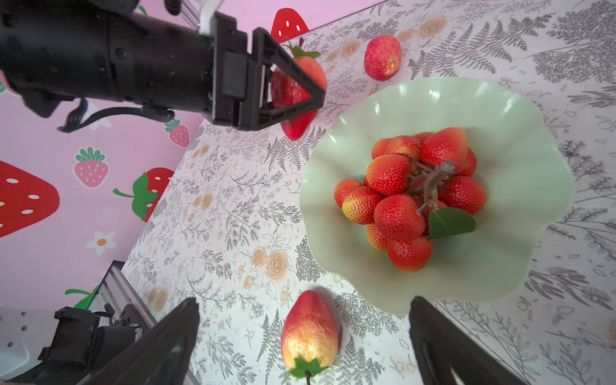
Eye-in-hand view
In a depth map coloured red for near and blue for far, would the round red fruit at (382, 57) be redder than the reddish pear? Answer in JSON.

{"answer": "no"}

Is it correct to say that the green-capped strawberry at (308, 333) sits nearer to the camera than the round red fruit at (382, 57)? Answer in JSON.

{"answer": "yes"}

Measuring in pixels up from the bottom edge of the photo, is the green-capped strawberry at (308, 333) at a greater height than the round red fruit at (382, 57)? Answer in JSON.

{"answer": "no"}

